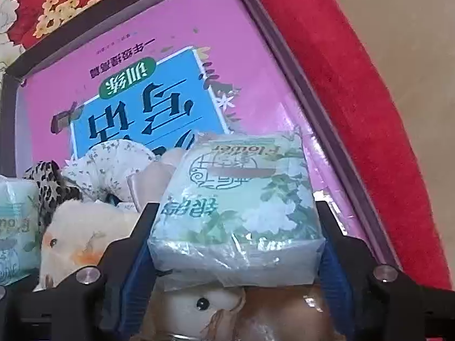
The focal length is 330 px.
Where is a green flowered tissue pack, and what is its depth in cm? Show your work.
Location: (237, 218)
Opposite edges: (157, 215), (314, 207)
Apparent span = √((314 - 157)² + (215 - 207)²) = 157 px
Actual span ≈ 5.3 cm
Distance from the camera = focal length × actual span / apparent span = 330 × 5.3 / 157 = 11.1 cm
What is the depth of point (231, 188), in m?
0.117
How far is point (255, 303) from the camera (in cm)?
11.4
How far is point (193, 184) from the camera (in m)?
0.120
